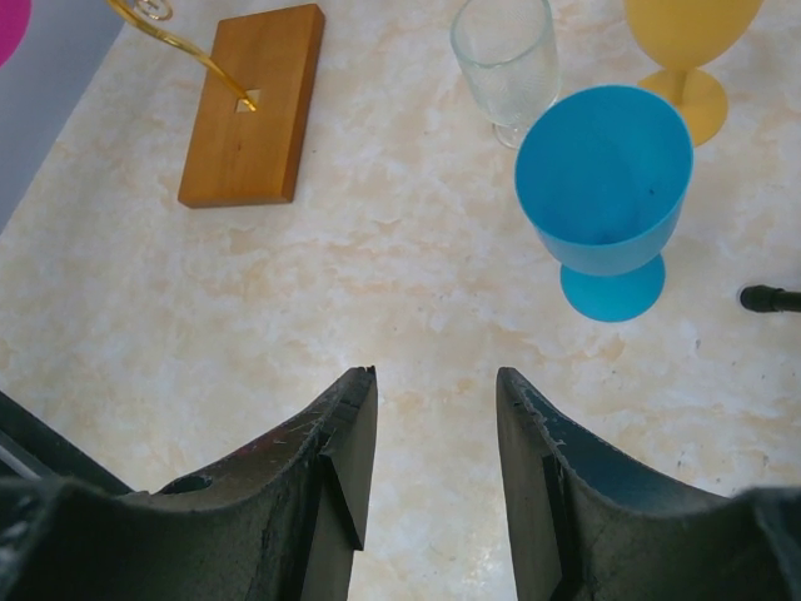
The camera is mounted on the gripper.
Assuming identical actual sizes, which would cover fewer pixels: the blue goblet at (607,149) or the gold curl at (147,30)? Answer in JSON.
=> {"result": "the gold curl"}
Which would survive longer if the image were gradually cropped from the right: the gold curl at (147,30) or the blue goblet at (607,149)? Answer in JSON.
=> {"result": "the gold curl"}
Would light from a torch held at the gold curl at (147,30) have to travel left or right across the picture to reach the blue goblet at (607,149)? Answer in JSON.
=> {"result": "right"}
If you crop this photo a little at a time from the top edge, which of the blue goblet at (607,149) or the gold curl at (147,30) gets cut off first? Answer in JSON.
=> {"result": "the gold curl"}
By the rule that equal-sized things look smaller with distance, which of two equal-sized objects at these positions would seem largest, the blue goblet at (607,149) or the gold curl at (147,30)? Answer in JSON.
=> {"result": "the blue goblet"}
